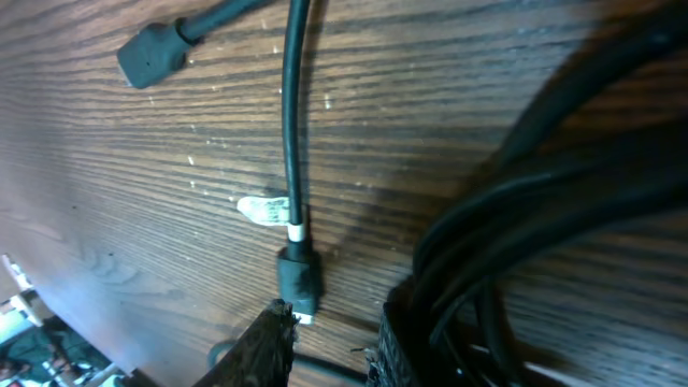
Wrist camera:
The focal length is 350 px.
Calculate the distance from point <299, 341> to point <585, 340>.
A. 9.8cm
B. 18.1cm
A
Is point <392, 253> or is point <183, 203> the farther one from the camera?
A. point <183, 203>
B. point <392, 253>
A
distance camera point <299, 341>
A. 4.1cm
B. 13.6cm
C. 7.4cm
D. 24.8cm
B
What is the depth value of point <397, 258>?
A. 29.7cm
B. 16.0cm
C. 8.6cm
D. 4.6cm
C
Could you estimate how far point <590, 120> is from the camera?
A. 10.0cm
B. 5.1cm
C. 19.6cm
B
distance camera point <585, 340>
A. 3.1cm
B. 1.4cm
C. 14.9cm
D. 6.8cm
D
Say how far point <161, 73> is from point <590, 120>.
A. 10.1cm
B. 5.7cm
A
